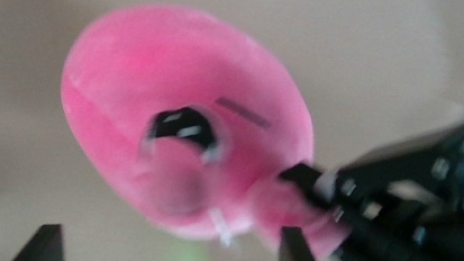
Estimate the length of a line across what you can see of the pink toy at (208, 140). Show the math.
Real span ≈ 13.1 cm
Edges: (144, 215), (277, 61)
Span in the image = √((277 − 144)² + (215 − 61)²) = 203 px
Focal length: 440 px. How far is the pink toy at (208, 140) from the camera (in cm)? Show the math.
Distance from the camera = focal length × real span / span in the image = 440 × 13.1 / 203 = 28.4 cm
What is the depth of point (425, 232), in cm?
20.0
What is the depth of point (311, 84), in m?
0.652
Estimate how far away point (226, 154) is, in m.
0.266
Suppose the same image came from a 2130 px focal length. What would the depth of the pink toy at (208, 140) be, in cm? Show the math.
Distance from the camera = focal length × real span / span in the image = 2130 × 13.1 / 203 = 137.5 cm
